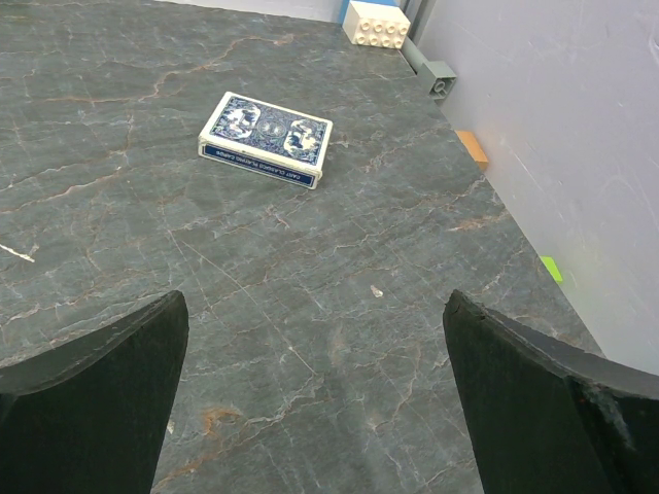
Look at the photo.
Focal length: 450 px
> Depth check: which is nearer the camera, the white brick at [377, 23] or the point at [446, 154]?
The point at [446, 154].
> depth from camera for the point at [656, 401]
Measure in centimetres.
5.7 cm.
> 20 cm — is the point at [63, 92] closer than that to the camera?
No.
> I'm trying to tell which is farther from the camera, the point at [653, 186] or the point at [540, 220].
The point at [540, 220].
